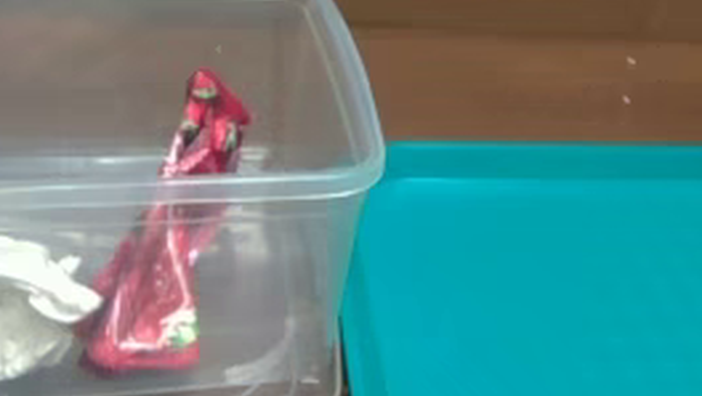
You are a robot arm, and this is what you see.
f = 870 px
Question: between the spot at (365,187) and the spot at (682,158) which is further from camera
Reply in plain English.
Answer: Of the spot at (365,187) and the spot at (682,158), the camera is farther from the spot at (682,158).

Question: What's the distance from my viewpoint to the spot at (594,365)? Reply in plain English.
Answer: The distance between the lens and the spot at (594,365) is 35.0 centimeters.

Question: Out of the spot at (365,131) and the spot at (551,368), which one is the farther away? Reply in plain English.
Answer: Between the spot at (365,131) and the spot at (551,368), the one lying at greater depth is the spot at (551,368).

Question: Now determine: the spot at (51,205) or the spot at (280,166), which is farther from the camera? Reply in plain English.
Answer: Between the spot at (51,205) and the spot at (280,166), the one lying at greater depth is the spot at (280,166).

